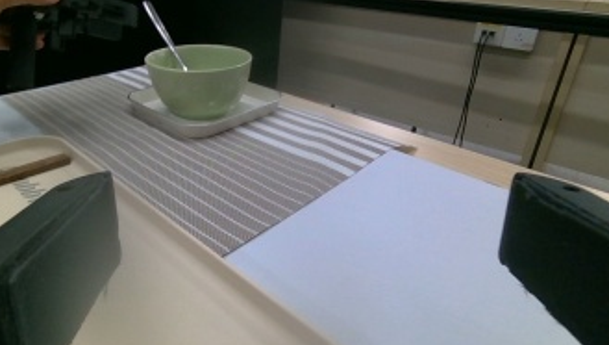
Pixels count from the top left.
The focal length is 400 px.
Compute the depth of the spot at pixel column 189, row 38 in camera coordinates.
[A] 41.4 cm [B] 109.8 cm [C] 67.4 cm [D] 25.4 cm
B
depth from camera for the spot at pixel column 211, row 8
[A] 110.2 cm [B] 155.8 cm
A
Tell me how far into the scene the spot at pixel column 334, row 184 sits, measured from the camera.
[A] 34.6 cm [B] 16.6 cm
A
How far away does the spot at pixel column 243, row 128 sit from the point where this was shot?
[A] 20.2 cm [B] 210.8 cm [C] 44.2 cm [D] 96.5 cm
C
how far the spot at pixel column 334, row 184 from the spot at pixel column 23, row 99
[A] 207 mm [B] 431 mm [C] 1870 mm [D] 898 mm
B
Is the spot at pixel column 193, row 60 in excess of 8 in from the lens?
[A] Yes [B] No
A
